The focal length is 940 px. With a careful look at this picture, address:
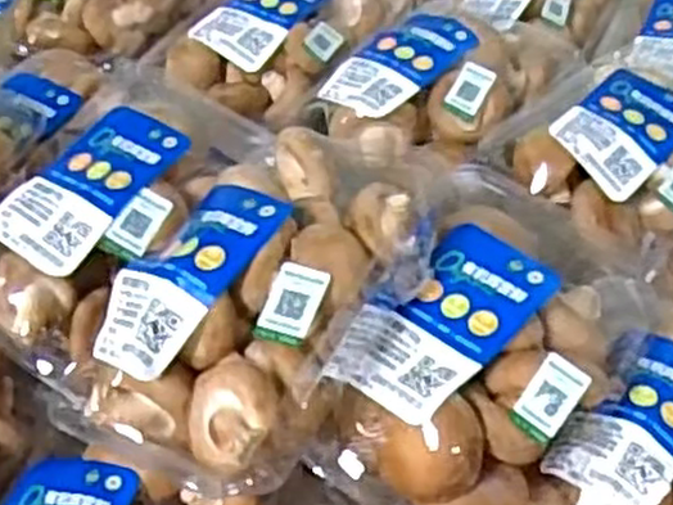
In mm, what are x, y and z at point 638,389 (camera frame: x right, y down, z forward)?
(144, 65, 452)

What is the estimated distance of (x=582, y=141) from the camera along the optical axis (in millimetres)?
547

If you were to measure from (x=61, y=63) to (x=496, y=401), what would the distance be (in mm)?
384

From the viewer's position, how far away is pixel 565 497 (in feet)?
1.452

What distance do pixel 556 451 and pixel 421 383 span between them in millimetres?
83

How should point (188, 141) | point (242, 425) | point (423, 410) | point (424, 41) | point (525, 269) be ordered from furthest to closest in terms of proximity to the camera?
point (424, 41) → point (188, 141) → point (525, 269) → point (423, 410) → point (242, 425)

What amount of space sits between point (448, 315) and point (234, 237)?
102 mm

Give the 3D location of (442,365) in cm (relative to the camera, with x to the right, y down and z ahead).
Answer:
(4.5, 4.8, 39.9)

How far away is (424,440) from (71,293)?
0.187 meters

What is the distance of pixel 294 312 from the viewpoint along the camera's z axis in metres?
0.369

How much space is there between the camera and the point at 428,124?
0.596m

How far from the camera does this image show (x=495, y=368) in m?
0.412

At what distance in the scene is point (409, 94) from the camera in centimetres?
57.7

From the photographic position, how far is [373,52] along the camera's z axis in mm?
601

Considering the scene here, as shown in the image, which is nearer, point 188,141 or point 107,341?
point 107,341

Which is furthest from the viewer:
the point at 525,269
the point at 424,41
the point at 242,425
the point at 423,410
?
the point at 424,41

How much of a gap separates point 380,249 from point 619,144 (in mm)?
216

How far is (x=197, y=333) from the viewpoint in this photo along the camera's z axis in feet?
1.235

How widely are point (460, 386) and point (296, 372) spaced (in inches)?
2.76

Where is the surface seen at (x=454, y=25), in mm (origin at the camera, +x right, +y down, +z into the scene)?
(76, -147, 609)

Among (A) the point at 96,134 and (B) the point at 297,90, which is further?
(B) the point at 297,90

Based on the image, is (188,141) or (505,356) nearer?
(505,356)

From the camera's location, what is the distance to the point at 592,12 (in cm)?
78.7
